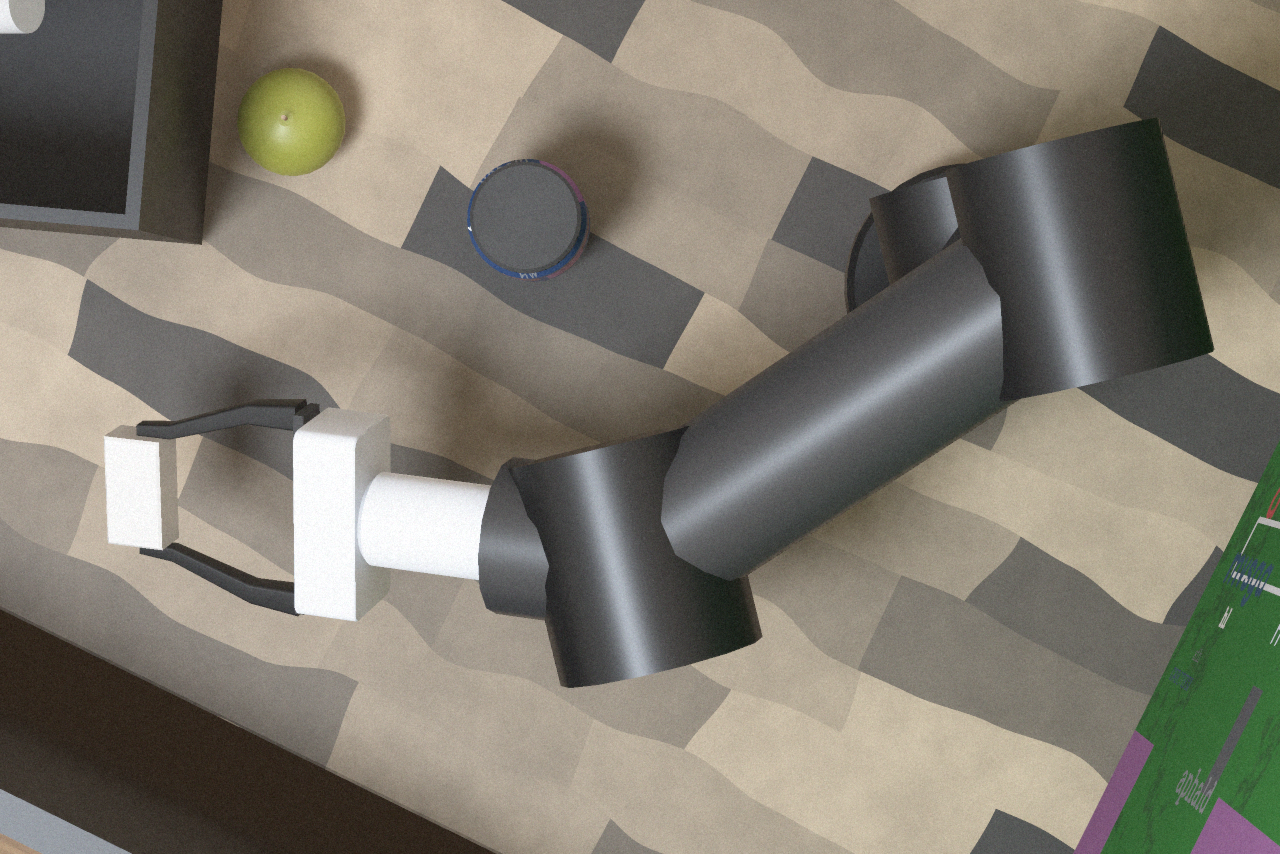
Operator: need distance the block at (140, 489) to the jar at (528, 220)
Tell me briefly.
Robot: The block at (140, 489) and the jar at (528, 220) sit about 0.25 m from each other.
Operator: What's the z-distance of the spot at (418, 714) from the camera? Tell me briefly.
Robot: The camera is separated from the spot at (418, 714) by 1.83 m.
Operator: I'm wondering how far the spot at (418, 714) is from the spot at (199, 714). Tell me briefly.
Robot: Straight-line distance, the spot at (199, 714) to the spot at (418, 714): 0.29 m.
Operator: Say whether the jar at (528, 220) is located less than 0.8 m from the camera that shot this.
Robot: no
